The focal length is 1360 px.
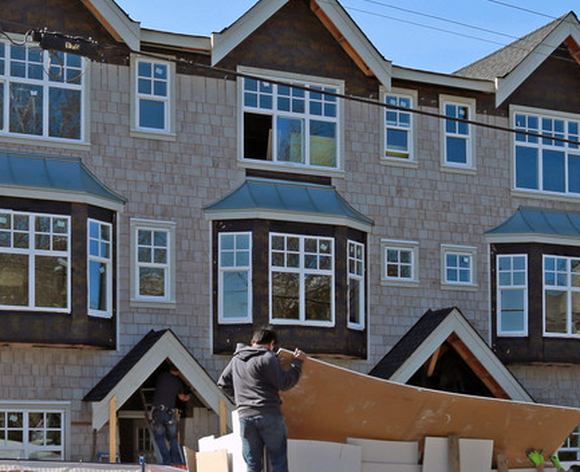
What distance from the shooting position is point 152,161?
25.2 meters

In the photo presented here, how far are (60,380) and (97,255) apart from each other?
2.28 m

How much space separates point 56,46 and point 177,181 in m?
9.01

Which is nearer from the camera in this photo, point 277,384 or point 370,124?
point 277,384

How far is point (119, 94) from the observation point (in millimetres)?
25109

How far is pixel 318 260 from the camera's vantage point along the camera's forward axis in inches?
1019

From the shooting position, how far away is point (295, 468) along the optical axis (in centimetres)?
1118

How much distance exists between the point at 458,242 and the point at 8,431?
397 inches

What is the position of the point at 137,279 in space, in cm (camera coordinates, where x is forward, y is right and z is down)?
(2481, -278, 79)

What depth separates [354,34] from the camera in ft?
88.3

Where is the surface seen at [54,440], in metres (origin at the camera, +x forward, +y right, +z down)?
(23.72, -4.09, 3.55)

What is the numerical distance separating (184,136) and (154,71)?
4.34 feet

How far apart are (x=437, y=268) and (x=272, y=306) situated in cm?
416

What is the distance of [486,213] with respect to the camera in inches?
1122

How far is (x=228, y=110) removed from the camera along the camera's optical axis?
1023 inches

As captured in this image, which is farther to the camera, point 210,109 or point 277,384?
point 210,109

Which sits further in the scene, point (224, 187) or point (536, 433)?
point (224, 187)

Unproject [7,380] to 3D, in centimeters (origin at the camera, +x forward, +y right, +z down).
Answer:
(2337, -483, 246)

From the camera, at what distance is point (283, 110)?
26536mm

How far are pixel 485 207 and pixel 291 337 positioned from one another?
567cm

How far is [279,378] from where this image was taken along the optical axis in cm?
1099
